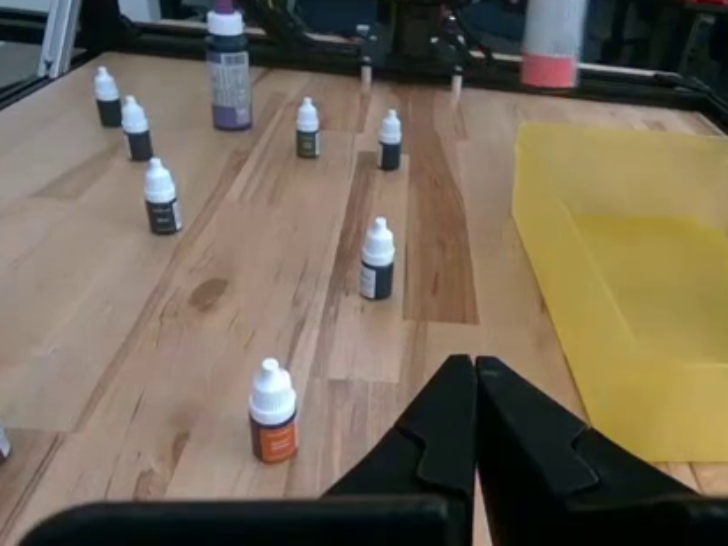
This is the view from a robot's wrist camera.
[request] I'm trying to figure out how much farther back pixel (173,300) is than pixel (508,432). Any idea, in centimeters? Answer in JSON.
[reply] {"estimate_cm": 25.9}
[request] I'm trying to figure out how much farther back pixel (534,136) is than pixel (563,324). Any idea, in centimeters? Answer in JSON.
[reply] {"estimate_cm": 9.8}
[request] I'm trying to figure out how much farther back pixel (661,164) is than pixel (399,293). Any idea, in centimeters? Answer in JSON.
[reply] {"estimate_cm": 7.3}
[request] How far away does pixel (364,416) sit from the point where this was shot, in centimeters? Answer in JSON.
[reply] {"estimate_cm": 26.4}
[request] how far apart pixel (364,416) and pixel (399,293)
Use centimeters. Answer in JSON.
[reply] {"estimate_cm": 10.0}
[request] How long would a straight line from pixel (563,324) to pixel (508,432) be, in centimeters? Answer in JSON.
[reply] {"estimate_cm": 24.9}
